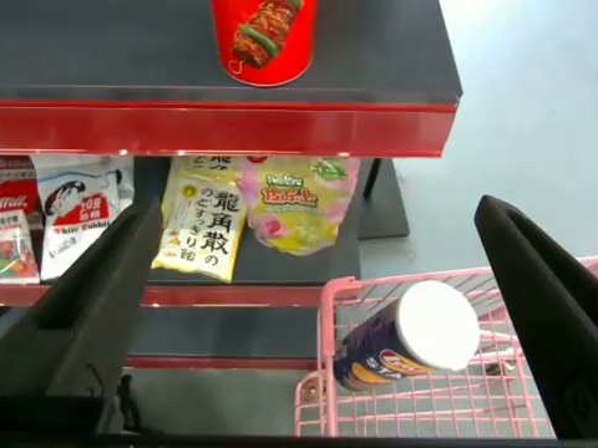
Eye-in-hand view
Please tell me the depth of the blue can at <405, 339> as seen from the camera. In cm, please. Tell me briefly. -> The depth is 31.2 cm.
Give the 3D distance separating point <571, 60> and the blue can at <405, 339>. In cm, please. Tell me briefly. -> They're about 180.6 cm apart.
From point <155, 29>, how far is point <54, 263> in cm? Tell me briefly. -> Close to 48.9 cm.
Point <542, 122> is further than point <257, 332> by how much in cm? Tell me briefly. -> Looks like 50.1 cm.
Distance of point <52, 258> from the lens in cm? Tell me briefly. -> Estimated at 63.7 cm.
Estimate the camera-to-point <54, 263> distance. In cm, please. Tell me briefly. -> 63.7 cm.
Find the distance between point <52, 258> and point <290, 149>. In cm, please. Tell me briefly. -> The distance is about 53.1 cm.
